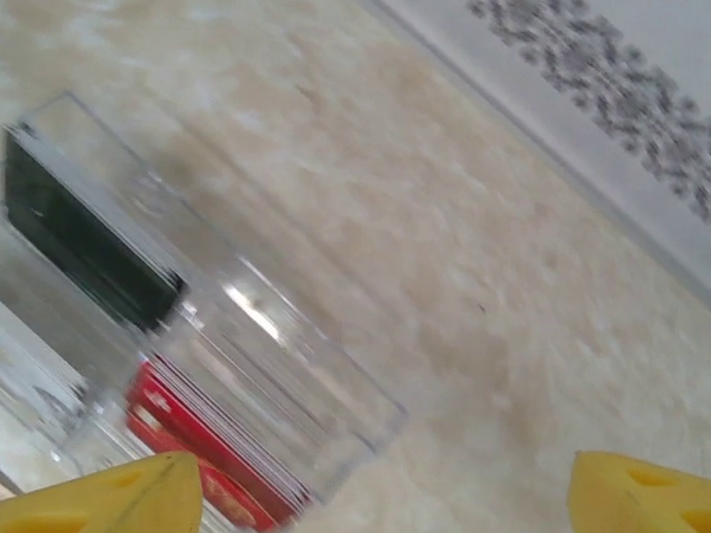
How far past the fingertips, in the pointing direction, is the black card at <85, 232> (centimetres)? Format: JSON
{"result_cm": 13.3}
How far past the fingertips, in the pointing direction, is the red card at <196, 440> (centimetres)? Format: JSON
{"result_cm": 10.6}
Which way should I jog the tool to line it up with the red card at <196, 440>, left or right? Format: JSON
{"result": "left"}
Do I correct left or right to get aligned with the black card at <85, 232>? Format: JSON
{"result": "left"}
